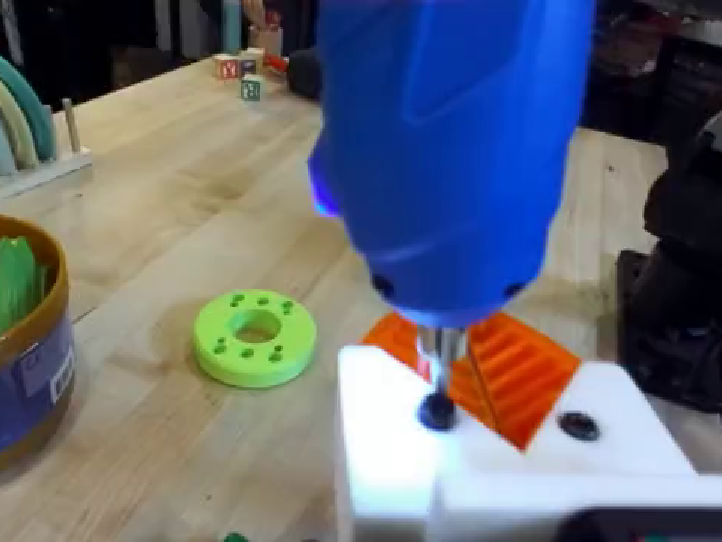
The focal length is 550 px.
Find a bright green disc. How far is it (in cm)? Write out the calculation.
Pixel: (254, 330)
Edges: (193, 338), (315, 338)
Span in pixels = 315 - 193 = 122 px
Actual span ≈ 8.4 cm
Depth = focal length × actual span / span in pixels = 550 × 8.4 / 122 = 37.9 cm
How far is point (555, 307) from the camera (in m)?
0.477
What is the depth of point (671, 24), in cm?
153.7
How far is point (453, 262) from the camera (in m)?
0.095
